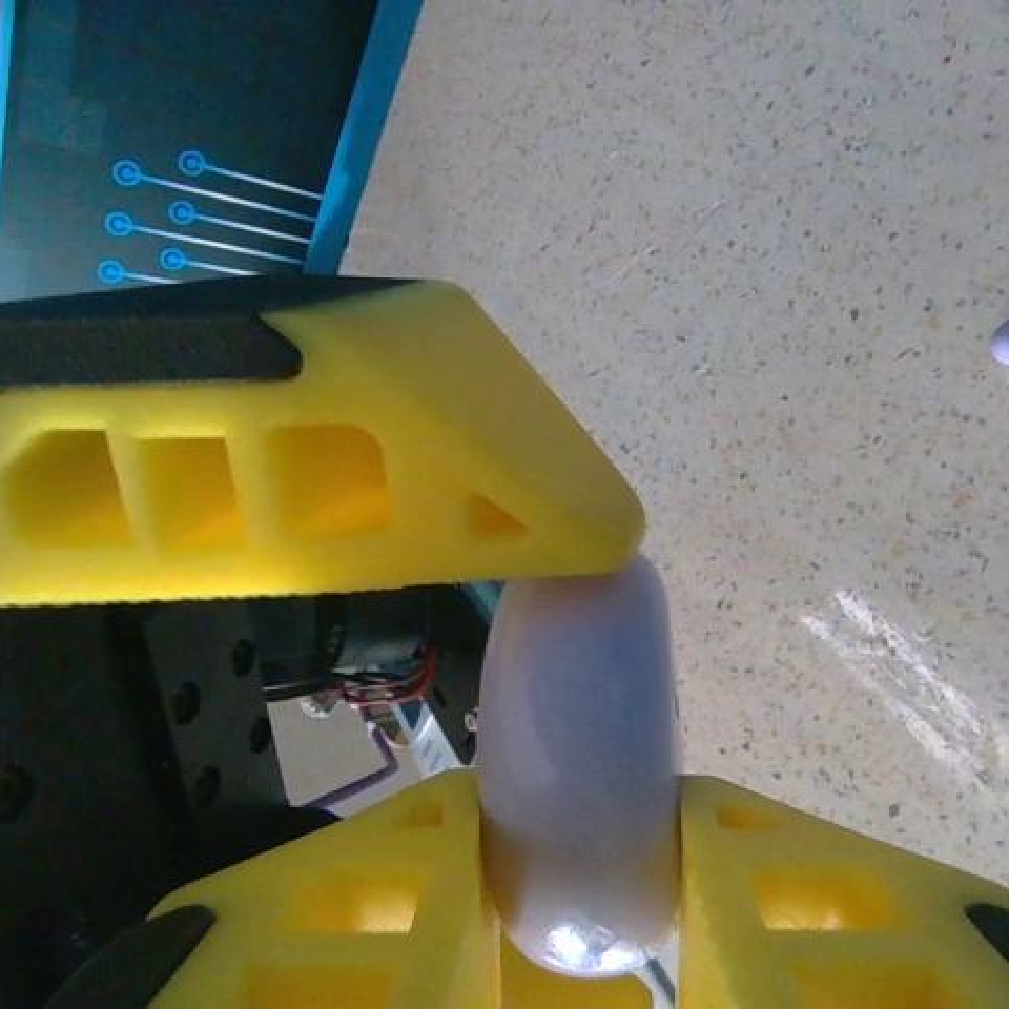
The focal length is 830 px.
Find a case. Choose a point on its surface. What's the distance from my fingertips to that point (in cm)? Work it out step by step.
Where the fingertips would meet: pixel (585, 818), depth ≈ 9.3 cm
Case: pixel (570, 801), depth ≈ 7.6 cm
Forward = object depth - fingertip depth = 7.6 - 9.3 = -1.7 cm
Right of the fingertips ≈ -0.2 cm
Down from the fingertips ≈ -0.8 cm
Straight-line distance = √(forward² + right² + down²) = √((-1.7)² + (-0.2)² + (-0.8)²) = 1.9 cm
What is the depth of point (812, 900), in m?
0.07
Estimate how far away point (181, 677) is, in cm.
12.6
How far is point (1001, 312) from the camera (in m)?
0.26
